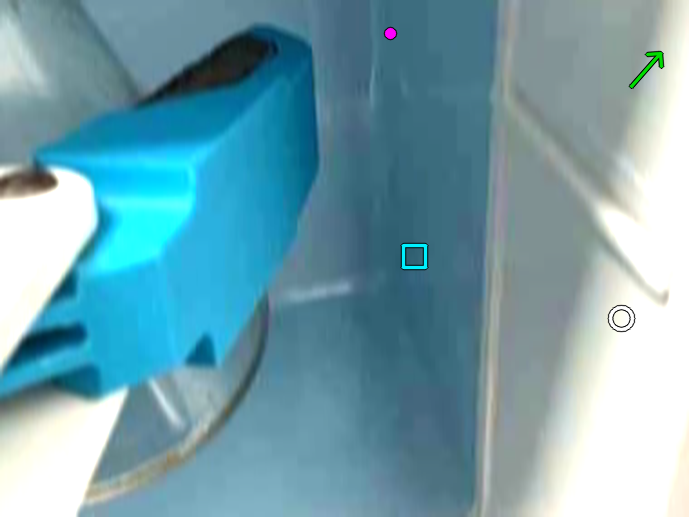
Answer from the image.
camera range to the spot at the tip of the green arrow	0.108 meters
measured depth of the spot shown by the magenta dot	0.262 meters
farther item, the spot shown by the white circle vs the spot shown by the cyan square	The spot shown by the cyan square
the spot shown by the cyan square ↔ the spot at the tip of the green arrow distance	0.187 meters
